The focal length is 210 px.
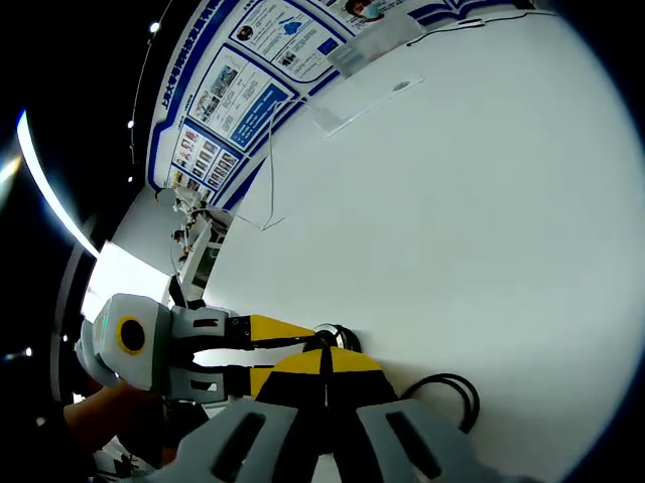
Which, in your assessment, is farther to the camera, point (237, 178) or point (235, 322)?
point (237, 178)

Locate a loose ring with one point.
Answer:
[450,392]

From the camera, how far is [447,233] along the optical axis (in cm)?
12.7

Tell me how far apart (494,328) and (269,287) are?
252mm

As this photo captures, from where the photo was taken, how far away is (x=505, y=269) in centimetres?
8.7

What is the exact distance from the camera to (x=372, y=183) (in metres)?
0.217

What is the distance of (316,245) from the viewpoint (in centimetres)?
23.7

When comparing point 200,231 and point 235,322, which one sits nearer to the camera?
point 235,322

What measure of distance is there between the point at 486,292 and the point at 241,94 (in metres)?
2.574

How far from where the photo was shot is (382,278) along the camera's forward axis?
0.497 feet

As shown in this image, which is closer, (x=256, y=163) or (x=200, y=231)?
(x=200, y=231)

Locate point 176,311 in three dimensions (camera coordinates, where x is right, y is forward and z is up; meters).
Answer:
(-0.130, 0.146, -0.054)

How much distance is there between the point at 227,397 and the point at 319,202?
0.812 ft

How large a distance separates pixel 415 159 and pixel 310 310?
6.98 inches

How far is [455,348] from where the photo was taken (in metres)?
0.090

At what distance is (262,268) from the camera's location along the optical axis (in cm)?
31.9

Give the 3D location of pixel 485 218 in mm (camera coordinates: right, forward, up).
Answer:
(102, 108, 20)

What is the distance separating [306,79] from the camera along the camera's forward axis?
158.6cm
